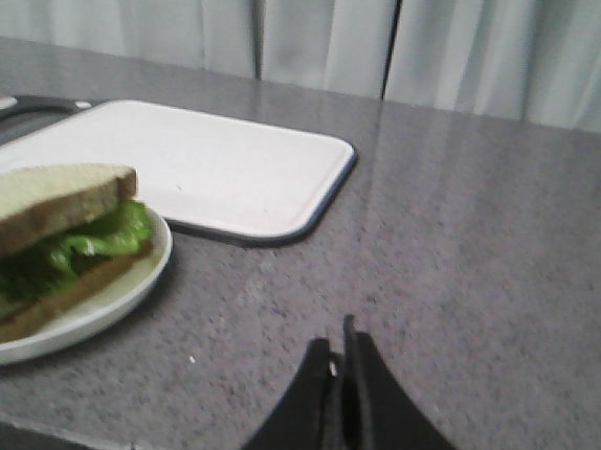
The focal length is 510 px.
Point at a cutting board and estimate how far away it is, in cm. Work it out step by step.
Location: (243, 179)
Opposite edges: (20, 138), (332, 196)
Size in pixels = √((332 - 20)² + (196 - 138)²) = 317 px
Real size ≈ 30.9 cm
Depth = focal length × real size / size in pixels = 510 × 30.9 / 317 = 49.7 cm
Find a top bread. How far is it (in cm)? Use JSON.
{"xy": [45, 200], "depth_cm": 27.5}
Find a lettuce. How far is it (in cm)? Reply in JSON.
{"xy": [52, 263], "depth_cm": 27.9}
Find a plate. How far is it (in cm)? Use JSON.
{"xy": [117, 299], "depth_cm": 31.5}
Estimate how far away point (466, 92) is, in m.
0.739
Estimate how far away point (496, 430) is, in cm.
26.2
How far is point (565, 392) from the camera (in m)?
0.289
